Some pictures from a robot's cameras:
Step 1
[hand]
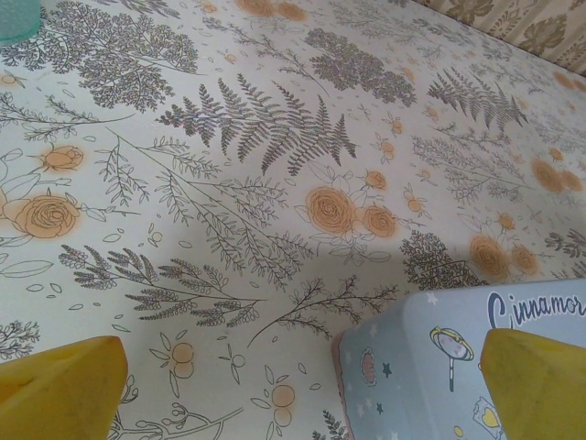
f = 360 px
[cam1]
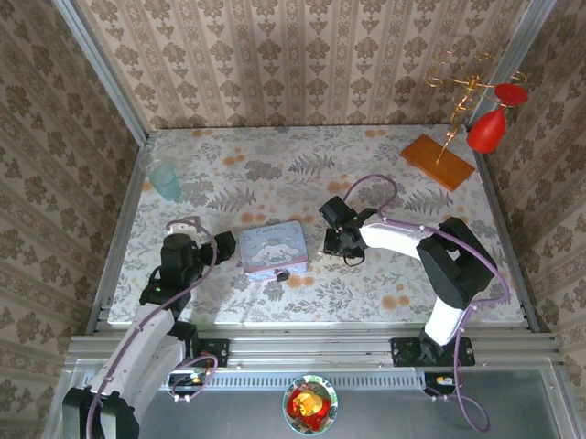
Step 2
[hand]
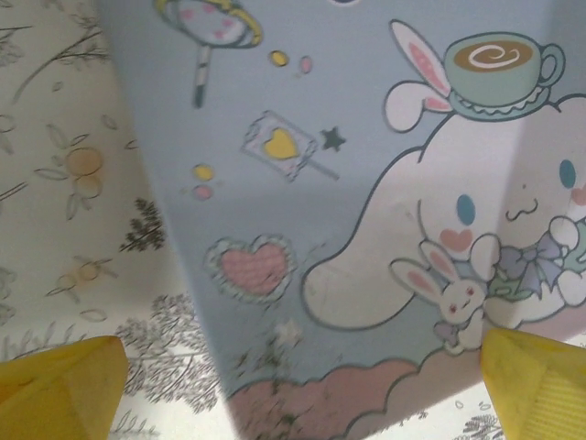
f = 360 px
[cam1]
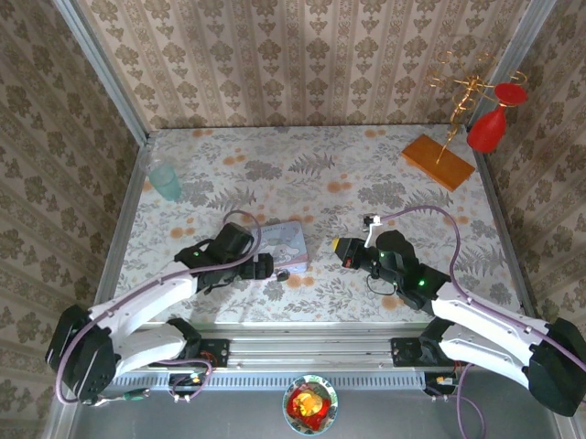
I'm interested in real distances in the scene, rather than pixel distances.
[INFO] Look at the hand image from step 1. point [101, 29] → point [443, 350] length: 31 centimeters.
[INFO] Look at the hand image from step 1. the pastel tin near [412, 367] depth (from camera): 15 centimeters.
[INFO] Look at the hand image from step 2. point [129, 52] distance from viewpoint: 7 centimeters.
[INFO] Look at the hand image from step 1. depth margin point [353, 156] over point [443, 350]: 15 centimeters.
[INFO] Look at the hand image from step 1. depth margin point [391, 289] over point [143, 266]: 5 centimeters.
